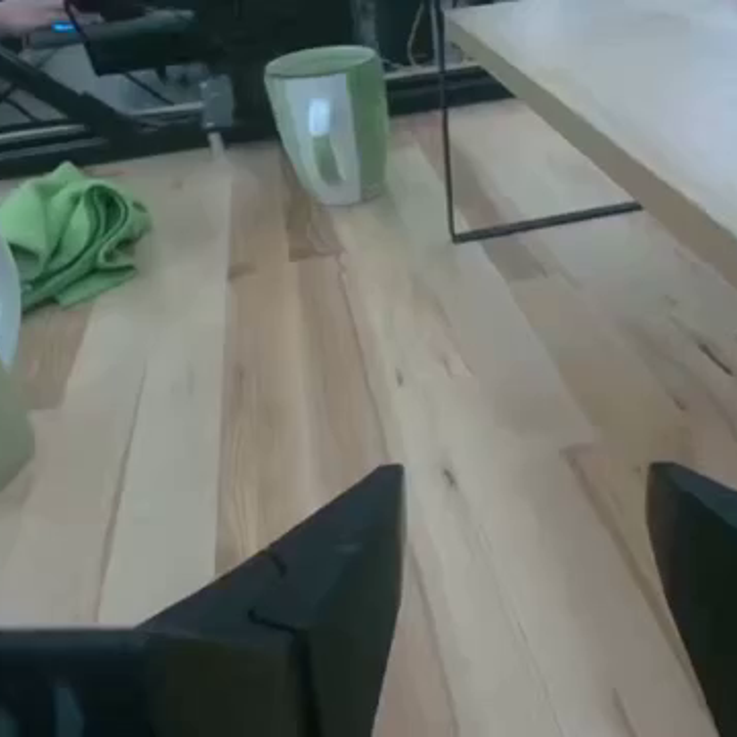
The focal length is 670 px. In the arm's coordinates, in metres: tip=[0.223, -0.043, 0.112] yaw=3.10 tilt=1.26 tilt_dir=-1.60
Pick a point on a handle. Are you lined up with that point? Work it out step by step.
Handle: pixel (7, 314)
Spot straight below the gripper: below the image
Error right in the image ≈ -0.255 m
Error up in the image ≈ 0.218 m
Image right, in the arm's axes = (cos(yaw), sin(yaw)) = (cos(3.10), sin(3.10)) = (-0.999, 0.042)
Image up, in the arm's axes = (-sin(yaw), cos(yaw)) = (-0.042, -0.999)
Move = error right × image right + error up × image up = -0.255 × (-0.999, 0.042) + 0.218 × (-0.042, -0.999) = (0.246, -0.228) m
New position = tip + move = (0.223, -0.043) + (0.246, -0.228) = (0.469, -0.271) m
Distance to move = √(0.246² + (-0.228)²) = 0.335 m
Lined up (within 0.02 m)? 0.335 ≥ 0.02, so no
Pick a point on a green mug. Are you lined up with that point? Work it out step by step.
Green mug: pixel (326, 91)
Spot straight below the gripper: below the image
Error right in the image ≈ -0.109 m
Error up in the image ≈ 0.415 m
Image right, in the arm's axes = (cos(yaw), sin(yaw)) = (cos(3.10), sin(3.10)) = (-0.999, 0.042)
Image up, in the arm's axes = (-sin(yaw), cos(yaw)) = (-0.042, -0.999)
Move = error right × image right + error up × image up = -0.109 × (-0.999, 0.042) + 0.415 × (-0.042, -0.999) = (0.091, -0.419) m
New position = tip + move = (0.223, -0.043) + (0.091, -0.419) = (0.314, -0.462) m
Distance to move = √(0.091² + (-0.419)²) = 0.429 m
Lined up (within 0.02 m)? 0.429 ≥ 0.02, so no
